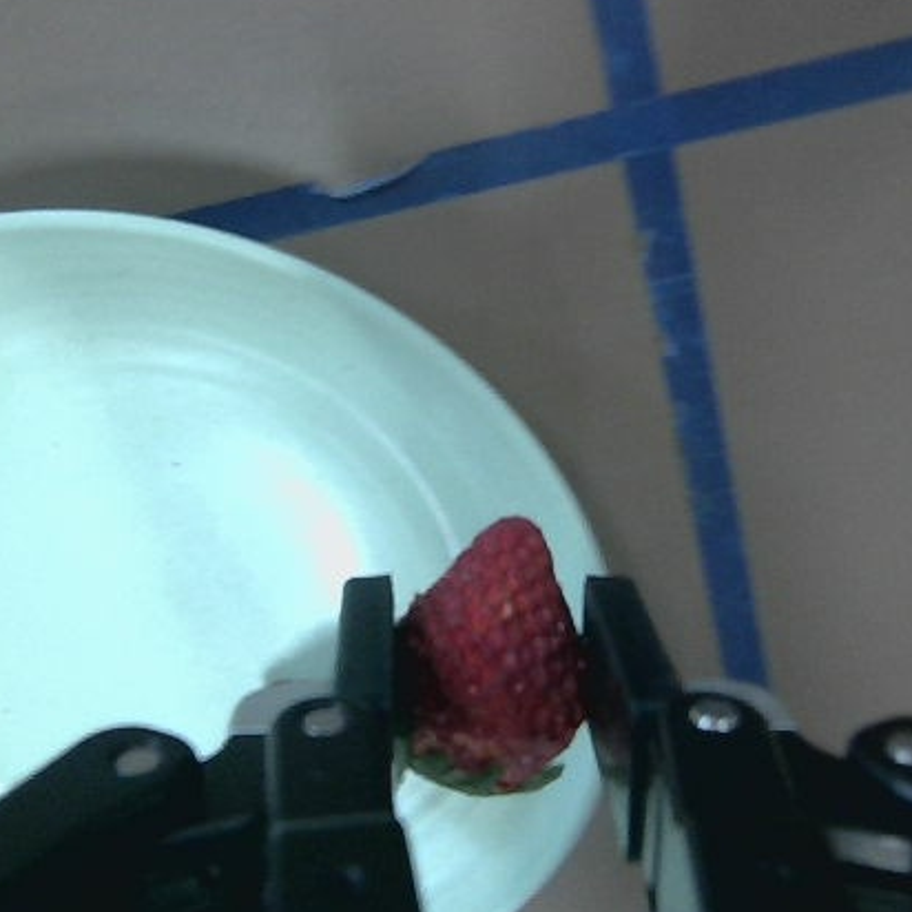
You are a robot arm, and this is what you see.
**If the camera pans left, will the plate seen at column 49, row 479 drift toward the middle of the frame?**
yes

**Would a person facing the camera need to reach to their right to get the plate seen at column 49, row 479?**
yes

